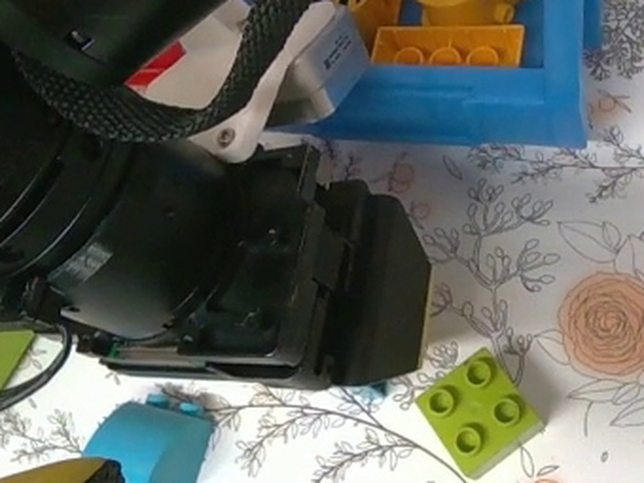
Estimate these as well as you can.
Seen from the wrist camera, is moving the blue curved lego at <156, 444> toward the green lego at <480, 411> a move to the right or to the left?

right

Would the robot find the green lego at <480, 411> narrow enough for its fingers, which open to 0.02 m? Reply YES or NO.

NO

